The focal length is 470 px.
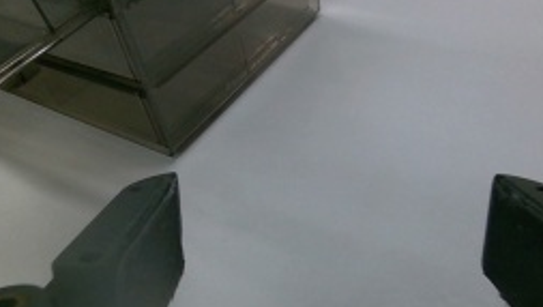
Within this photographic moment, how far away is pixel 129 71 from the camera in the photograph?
7.08 inches

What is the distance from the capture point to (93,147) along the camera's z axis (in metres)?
0.223

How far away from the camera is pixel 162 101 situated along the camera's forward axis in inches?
7.51

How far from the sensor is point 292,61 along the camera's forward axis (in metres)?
0.247

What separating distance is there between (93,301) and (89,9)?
123 millimetres

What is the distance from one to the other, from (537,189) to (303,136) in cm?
12.6

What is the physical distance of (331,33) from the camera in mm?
260

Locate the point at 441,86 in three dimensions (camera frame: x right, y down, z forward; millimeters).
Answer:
(78, -30, 212)

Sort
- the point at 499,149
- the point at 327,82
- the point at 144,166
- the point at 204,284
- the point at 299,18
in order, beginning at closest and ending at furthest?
the point at 204,284
the point at 499,149
the point at 144,166
the point at 327,82
the point at 299,18

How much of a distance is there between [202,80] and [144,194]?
0.410 ft

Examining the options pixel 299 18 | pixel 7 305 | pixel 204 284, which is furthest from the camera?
pixel 299 18

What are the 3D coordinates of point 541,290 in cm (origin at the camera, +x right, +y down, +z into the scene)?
(4.6, 2.3, 7.6)

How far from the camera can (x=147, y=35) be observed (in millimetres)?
176

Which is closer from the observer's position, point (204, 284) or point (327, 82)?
point (204, 284)

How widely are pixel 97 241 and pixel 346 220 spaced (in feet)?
0.367

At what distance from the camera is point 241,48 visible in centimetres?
22.5

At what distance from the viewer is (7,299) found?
6.4 cm

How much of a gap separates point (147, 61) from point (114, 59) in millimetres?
12

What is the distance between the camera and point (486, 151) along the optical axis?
18.1 cm

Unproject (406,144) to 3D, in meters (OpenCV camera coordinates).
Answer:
(0.056, -0.003, 0.191)

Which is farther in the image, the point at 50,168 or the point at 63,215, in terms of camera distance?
the point at 50,168

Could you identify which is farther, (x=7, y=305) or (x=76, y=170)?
(x=76, y=170)

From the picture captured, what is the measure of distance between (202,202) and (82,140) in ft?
0.261
